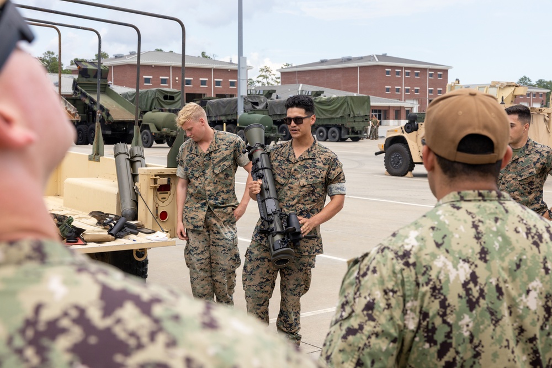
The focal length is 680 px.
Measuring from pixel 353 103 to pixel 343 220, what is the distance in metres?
25.1

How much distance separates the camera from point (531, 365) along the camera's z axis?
5.90ft

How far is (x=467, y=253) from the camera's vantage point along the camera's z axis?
1730mm

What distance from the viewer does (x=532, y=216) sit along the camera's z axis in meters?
1.88

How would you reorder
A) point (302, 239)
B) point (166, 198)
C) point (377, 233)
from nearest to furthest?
1. point (302, 239)
2. point (166, 198)
3. point (377, 233)

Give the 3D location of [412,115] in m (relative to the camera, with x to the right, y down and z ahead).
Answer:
(3.30, -1.67, 16.53)

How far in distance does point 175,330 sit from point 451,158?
1192 mm

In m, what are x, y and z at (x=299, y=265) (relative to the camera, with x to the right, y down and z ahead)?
(0.16, 0.56, 4.69)

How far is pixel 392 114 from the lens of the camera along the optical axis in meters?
69.7

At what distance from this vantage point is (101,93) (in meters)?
27.3

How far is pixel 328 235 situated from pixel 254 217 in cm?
188

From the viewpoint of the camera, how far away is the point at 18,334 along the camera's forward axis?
2.59 feet

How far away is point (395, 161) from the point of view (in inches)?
736

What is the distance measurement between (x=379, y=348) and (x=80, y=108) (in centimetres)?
2905

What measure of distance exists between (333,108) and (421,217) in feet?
112

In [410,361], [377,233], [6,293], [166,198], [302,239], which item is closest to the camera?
[6,293]

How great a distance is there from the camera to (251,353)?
842mm

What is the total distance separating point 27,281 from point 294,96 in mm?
4282

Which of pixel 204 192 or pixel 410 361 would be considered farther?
pixel 204 192

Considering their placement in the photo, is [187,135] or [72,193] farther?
[72,193]

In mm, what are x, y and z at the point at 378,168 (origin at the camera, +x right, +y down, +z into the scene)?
(3256, -491, 21688)

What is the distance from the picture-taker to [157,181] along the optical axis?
562cm

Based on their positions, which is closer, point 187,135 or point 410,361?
point 410,361
